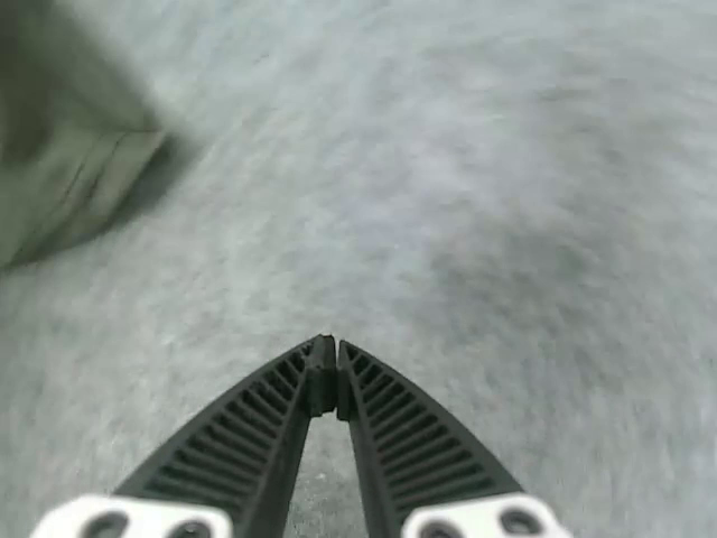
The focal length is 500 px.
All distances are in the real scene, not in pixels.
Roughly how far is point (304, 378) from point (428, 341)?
0.126 metres

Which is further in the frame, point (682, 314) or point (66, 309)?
point (682, 314)

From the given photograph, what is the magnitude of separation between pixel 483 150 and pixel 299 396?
0.557 feet

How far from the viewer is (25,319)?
0.218 m

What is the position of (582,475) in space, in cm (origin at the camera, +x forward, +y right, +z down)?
(23.8, 10.0, 9.7)

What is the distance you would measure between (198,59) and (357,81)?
7.3cm

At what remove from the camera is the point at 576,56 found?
24.8 centimetres

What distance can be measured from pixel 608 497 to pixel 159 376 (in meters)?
0.214

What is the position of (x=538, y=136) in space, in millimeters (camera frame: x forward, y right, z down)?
(244, 81, -64)

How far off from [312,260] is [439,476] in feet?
0.510

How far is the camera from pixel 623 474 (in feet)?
0.789

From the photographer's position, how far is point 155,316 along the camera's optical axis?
8.78 inches

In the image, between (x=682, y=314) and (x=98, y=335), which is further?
(x=682, y=314)

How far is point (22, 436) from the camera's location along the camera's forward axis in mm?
215

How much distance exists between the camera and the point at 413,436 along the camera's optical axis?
3.75 inches

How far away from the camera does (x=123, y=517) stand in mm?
71

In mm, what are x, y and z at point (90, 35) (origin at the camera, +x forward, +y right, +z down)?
(226, -125, -105)

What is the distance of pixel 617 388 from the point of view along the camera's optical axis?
0.241 meters

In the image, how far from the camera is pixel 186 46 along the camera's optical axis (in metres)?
0.232

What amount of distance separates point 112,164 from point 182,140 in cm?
3.2
